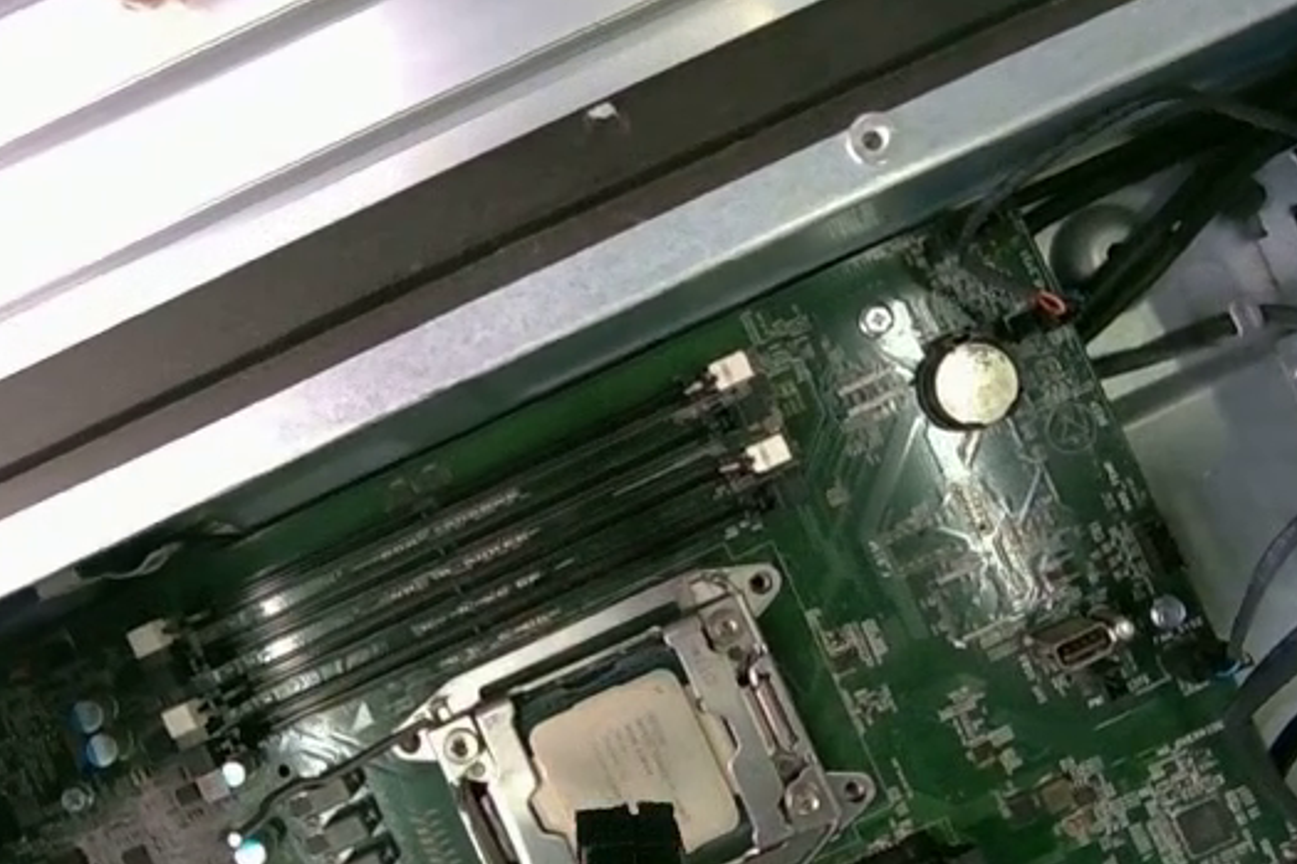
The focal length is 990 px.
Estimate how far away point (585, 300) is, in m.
0.091
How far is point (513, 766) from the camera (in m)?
0.233
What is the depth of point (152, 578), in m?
0.241
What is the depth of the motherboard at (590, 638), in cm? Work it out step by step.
True size ≈ 29.3 cm
Endpoints: (16, 638), (1211, 638)
Apparent size = 1211 - 16 = 1195 px
Depth = focal length · true size / apparent size = 990 · 29.3 / 1195 = 24.3 cm
